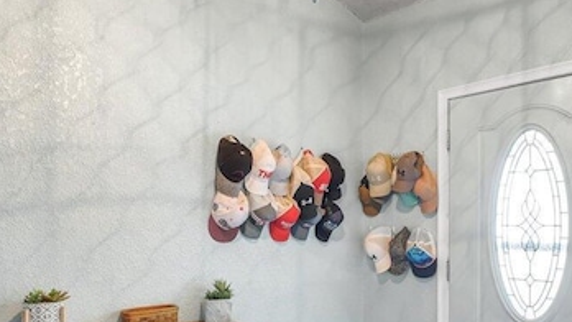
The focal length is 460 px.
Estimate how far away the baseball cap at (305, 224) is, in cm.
275.8
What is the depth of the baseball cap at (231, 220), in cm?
235.5
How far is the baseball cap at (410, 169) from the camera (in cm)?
284.4
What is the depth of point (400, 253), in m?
2.959
